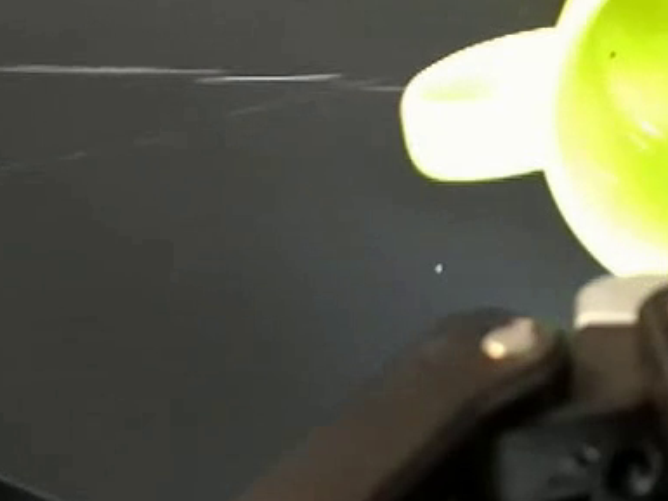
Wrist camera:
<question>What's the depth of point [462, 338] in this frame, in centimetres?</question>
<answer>about 12.1 centimetres</answer>
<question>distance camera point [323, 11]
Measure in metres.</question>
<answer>about 0.351 metres</answer>
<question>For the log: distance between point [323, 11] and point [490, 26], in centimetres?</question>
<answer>about 4.6 centimetres</answer>
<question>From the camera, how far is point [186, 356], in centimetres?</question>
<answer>about 40.6 centimetres</answer>
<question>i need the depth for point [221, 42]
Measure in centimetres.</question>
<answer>about 36.2 centimetres</answer>
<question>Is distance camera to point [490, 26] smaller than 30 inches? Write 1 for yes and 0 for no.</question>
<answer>1</answer>
